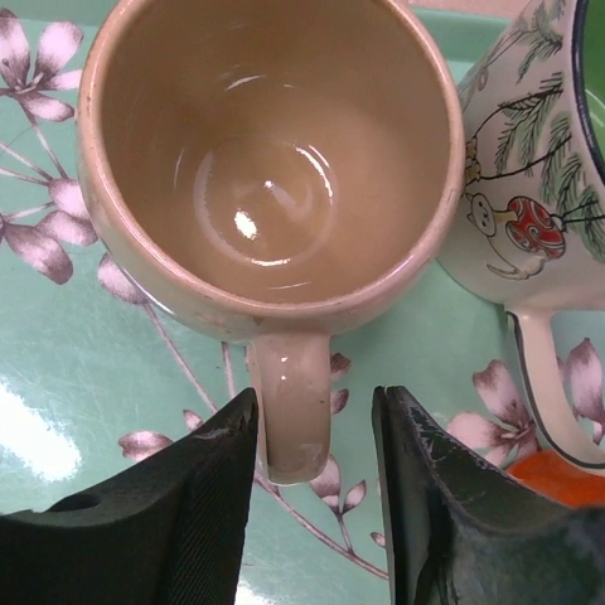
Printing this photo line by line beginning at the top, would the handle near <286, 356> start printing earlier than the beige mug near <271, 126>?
no
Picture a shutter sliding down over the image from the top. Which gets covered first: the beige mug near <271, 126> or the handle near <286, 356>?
the beige mug
